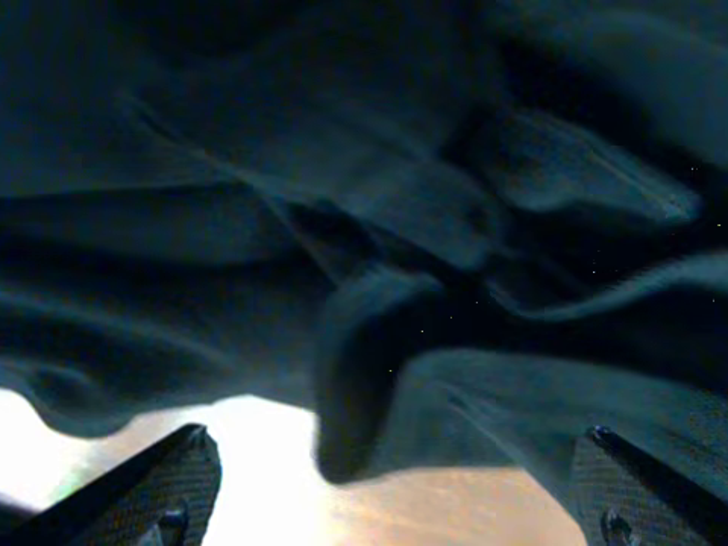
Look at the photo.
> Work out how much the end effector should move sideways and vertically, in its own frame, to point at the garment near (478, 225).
You'd move 1.9 cm to the right and 3.3 cm up.
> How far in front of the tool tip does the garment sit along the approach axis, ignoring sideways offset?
Roughly 3.7 cm.
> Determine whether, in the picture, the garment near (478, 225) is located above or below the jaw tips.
The garment near (478, 225) appears above the jaw tips in the picture.
